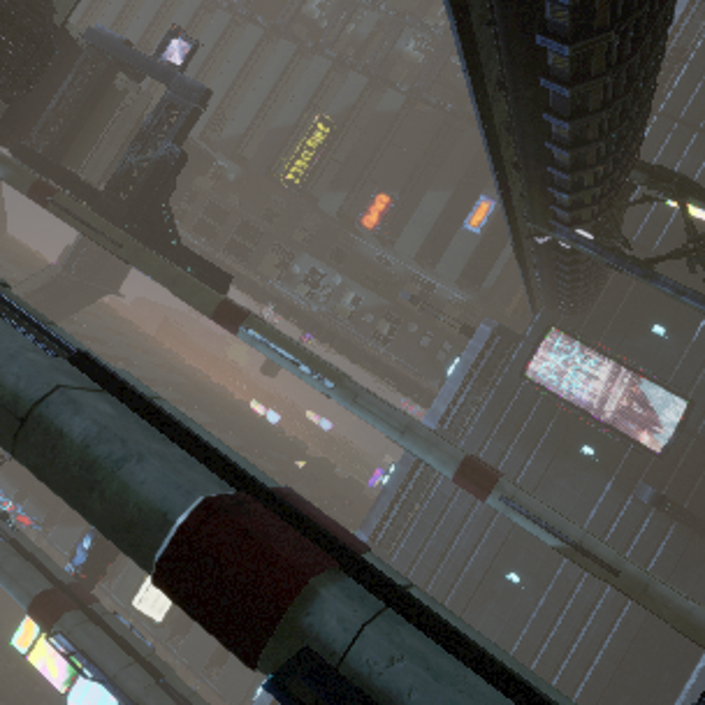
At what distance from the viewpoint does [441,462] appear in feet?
69.7

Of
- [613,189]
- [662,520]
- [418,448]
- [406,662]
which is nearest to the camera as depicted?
[406,662]

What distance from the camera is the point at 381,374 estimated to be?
4801 centimetres

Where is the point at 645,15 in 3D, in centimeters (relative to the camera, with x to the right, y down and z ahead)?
(440, -509, 1065)

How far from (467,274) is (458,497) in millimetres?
15802

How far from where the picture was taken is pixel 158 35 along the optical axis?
2080 inches

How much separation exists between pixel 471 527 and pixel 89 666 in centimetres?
1651

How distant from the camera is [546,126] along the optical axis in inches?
552

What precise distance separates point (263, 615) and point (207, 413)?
4991 cm

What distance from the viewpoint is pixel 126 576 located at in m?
50.2

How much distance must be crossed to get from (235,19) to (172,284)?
34.9 meters

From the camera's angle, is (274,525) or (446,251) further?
(446,251)

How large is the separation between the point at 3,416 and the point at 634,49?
10259 millimetres

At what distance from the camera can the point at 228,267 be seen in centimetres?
5192

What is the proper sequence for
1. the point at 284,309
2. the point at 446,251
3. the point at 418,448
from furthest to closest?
the point at 284,309, the point at 446,251, the point at 418,448

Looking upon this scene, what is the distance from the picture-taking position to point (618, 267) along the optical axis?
20.5 meters

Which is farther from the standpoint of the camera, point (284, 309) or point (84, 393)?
point (284, 309)

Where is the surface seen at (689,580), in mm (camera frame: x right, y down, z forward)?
(13425, 8873, 30883)

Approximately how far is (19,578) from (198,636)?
2608 centimetres

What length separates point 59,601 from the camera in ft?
79.6

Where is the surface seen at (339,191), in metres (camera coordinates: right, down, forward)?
(-0.83, -10.60, 47.08)

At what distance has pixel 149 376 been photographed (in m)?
55.0

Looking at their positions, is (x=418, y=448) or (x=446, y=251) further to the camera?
(x=446, y=251)
